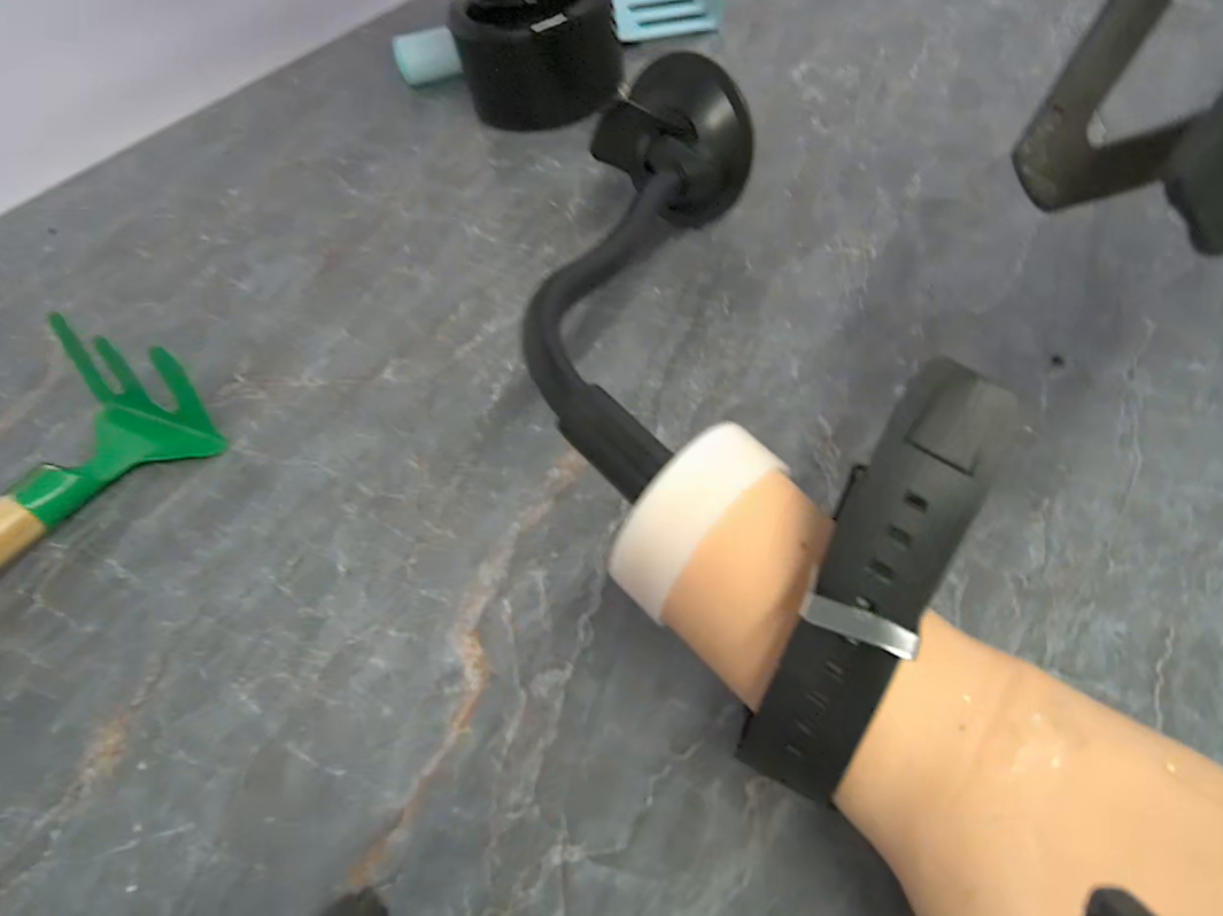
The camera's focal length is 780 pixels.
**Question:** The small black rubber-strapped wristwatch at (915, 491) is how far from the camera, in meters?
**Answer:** about 0.14 m

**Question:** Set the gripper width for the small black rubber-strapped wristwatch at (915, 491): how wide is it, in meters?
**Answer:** about 0.02 m

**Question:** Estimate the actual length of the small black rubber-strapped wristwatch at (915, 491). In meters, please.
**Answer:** about 0.09 m

